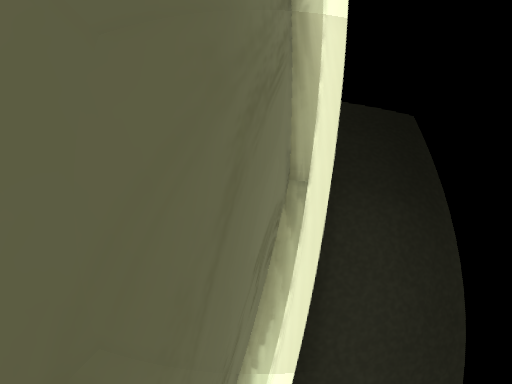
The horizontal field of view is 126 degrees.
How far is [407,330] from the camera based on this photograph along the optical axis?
1.049 metres

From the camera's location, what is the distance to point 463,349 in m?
0.843

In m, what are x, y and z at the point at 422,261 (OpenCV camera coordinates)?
(1.200, 0.501, 1.322)

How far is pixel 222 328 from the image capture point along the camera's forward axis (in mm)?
573

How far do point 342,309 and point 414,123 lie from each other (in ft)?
8.047

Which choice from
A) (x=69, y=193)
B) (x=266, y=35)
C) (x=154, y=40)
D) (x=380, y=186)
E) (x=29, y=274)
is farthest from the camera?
(x=380, y=186)

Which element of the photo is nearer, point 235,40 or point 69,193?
point 69,193

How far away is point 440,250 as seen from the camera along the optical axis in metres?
1.346

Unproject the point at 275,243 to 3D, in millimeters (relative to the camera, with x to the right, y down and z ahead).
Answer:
(131, 347, 1536)

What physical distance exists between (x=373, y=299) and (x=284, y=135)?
3.741 feet

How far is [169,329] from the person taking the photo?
0.290 metres

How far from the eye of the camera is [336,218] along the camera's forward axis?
1.633 meters

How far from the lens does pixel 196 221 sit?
1.149 feet

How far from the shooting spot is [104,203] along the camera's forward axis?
16.7 centimetres

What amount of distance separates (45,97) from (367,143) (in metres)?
2.456

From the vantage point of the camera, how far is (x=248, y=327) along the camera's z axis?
3.382 ft

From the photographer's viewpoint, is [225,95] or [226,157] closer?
[225,95]

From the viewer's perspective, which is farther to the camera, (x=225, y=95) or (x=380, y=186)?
(x=380, y=186)

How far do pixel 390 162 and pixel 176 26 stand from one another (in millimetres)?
2236

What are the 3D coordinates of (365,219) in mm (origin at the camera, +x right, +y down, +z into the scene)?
(821, 206, 1602)

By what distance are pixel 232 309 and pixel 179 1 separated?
744mm

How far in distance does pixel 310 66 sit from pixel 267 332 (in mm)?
1521

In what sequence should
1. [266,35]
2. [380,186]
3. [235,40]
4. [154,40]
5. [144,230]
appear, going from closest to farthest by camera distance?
[154,40] < [144,230] < [235,40] < [266,35] < [380,186]
